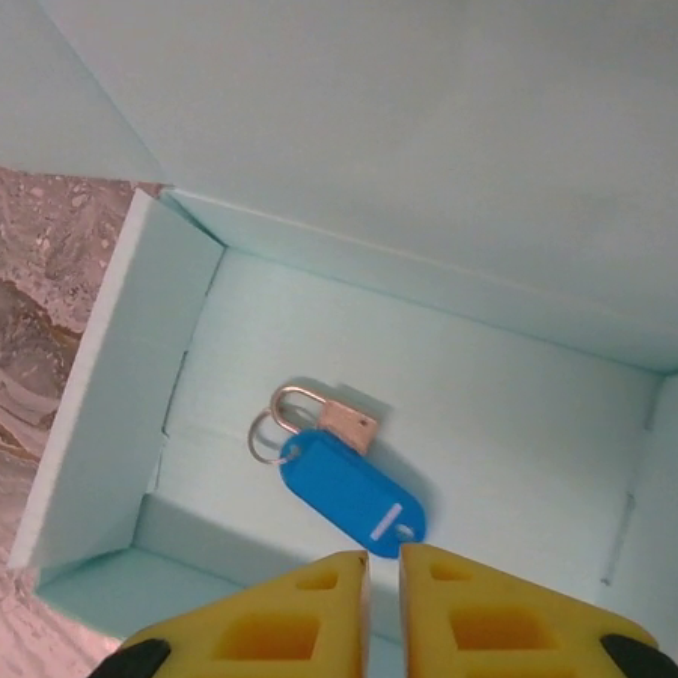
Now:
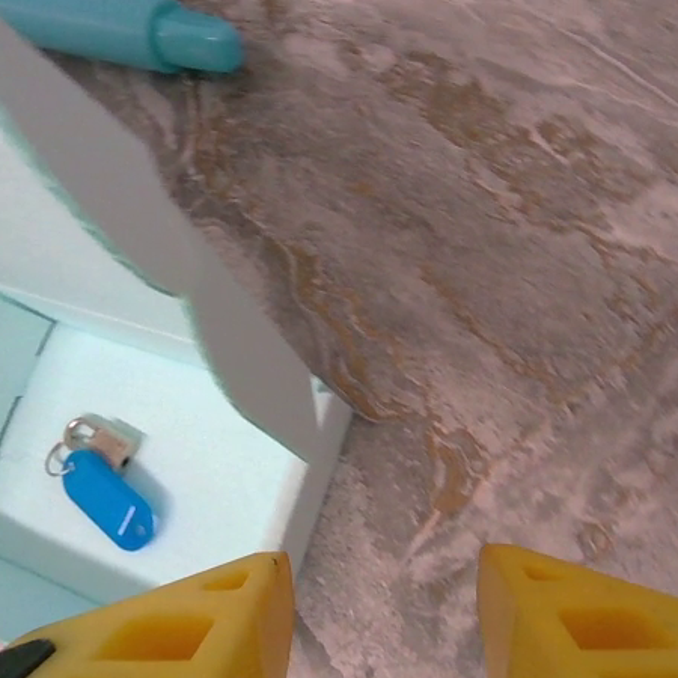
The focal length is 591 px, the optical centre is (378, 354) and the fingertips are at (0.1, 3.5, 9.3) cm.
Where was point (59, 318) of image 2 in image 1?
[235, 242]
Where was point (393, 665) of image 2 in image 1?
out of view
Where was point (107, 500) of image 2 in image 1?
[356, 496]
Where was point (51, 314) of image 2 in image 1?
[229, 234]
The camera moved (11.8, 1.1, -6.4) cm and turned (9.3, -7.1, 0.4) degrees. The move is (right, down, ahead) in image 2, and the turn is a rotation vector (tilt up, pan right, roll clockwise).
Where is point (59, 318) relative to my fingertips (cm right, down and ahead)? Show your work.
Match in image 1: (235, 242)
Lens distortion: small
Without the rotation = (235, 242) rotated by (-9.3, 7.1, -0.4) degrees = (312, 341)
Parallax in x = 312 - 59 = 253 px
Pixels from centre = 312 - 378 = -66 px
Depth = (focal length · move right - pixels from centre · move ahead) / parallax = (591 · 11.8 - (-66) · (-6.4)) / 253 = (6973.8 - 422.4) / 253 = 6551.4 / 253 = 25.9 cm
Right of the camera = (x - centre x) · depth / focal length = (59 - 378) · 25.9 / 591 = -14.0 cm
Down from the camera = (y - centre y) · depth / focal length = (318 - 354) · 25.9 / 591 = -1.6 cm
Offset = (right, down, depth) - fingertips = (-14.0, -1.6, 25.9) - (0.1, 3.5, 9.3) = (-14.1, -5.1, 16.6) cm
Would the fingertips close on that exact spot? no
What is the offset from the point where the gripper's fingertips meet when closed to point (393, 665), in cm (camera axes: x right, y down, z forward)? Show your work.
Match in image 1: out of view, so can't triangulate
Depth ≈ 19.5 cm
Right of the camera = (x - centre x) · depth / focal length = (393 - 378) · 19.5 / 591 = 0.5 cm
Down from the camera = (y - centre y) · depth / focal length = (665 - 354) · 19.5 / 591 = 10.3 cm
Offset = (right, down, depth) - fingertips = (0.5, 10.3, 19.5) - (0.1, 3.5, 9.3) = (0.4, 6.8, 10.2) cm
Would the fingertips close on that exact spot? no
